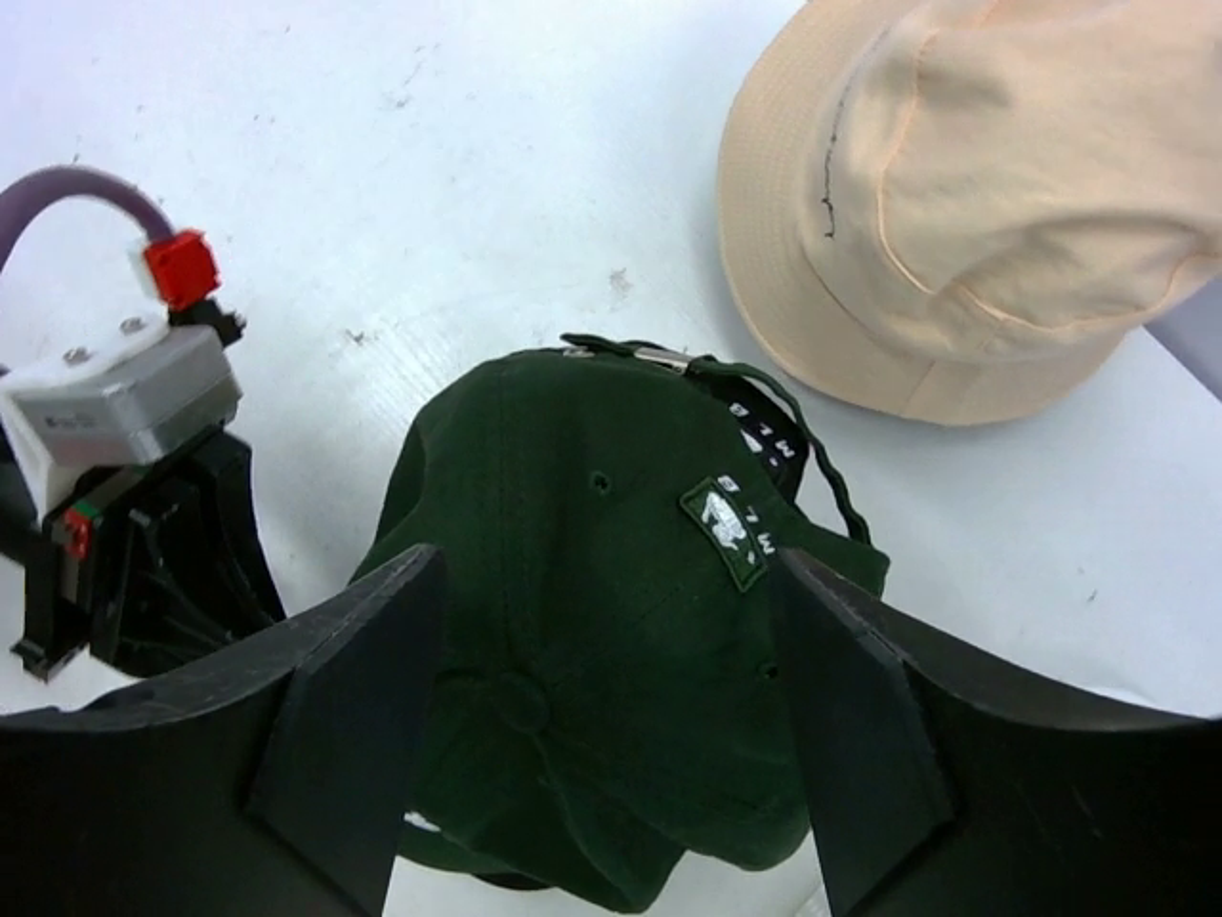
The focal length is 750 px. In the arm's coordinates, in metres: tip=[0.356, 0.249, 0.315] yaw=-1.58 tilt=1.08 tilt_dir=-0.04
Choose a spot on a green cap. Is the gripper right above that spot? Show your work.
Green cap: at (600, 507)
Spot straight below the gripper: (581, 567)
Error right in the image ≈ 0.005 m
Error up in the image ≈ 0.016 m
Image right, in the arm's axes = (cos(yaw), sin(yaw)) = (cos(-1.58), sin(-1.58)) = (-0.009, -1.000)
Image up, in the arm's axes = (-sin(yaw), cos(yaw)) = (1.000, -0.009)
Move = error right × image right + error up × image up = 0.005 × (-0.009, -1.000) + 0.016 × (1.000, -0.009) = (0.016, -0.005) m
New position = tip + move = (0.356, 0.249) + (0.016, -0.005) = (0.372, 0.244) m
Length of the move = √(0.016² + (-0.005)²) = 0.017 m
Lined up (within 0.02 m)? 0.017 < 0.02, so yes
